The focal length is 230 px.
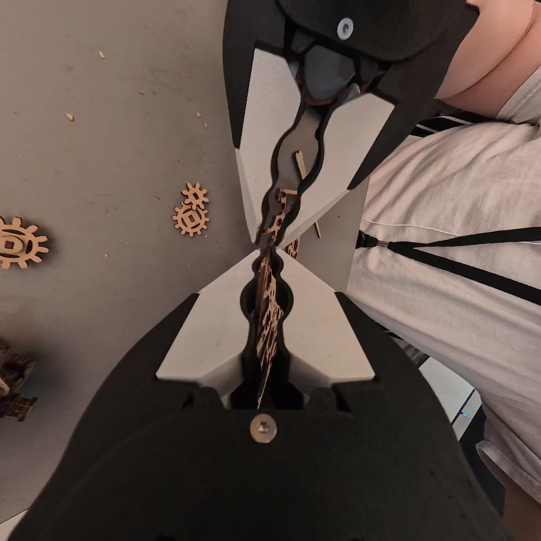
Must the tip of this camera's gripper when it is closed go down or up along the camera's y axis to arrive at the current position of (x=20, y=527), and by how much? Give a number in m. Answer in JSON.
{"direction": "down", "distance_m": 0.061}

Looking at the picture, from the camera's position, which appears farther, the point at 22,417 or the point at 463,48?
the point at 463,48

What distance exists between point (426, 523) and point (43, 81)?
219mm

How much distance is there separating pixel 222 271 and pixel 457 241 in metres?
0.279

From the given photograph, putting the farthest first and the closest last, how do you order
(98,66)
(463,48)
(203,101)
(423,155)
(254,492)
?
(423,155) > (463,48) > (203,101) > (98,66) > (254,492)

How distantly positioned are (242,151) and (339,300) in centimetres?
9.1

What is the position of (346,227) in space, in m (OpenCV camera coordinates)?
(0.106, -0.060, 0.316)

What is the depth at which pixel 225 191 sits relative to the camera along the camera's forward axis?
7.78 inches

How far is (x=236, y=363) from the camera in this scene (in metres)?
0.069

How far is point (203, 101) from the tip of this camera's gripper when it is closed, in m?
0.120

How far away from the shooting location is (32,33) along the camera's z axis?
11.2 cm

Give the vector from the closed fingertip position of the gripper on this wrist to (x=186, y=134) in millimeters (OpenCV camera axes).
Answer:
(-61, -85, 13)

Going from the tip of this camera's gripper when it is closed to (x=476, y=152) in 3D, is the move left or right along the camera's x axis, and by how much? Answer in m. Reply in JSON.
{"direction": "right", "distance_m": 0.247}

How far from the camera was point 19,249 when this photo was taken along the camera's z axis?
12.6 centimetres

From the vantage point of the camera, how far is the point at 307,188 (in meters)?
0.127

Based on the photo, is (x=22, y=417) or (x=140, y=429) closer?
(x=140, y=429)

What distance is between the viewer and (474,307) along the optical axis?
27.2cm

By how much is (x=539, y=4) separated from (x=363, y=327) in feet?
1.284

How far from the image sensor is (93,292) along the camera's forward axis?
0.164 meters

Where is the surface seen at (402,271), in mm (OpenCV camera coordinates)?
(185, 1, 319)

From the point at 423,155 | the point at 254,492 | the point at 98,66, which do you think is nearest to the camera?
the point at 254,492

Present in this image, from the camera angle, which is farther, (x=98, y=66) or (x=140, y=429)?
(x=98, y=66)

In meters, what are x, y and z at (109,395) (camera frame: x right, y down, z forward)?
(-0.043, 0.033, 0.060)

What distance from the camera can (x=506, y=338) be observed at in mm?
255

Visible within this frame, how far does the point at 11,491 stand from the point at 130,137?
281mm

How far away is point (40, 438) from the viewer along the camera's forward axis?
0.574 ft

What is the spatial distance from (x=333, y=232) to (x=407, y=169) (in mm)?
141
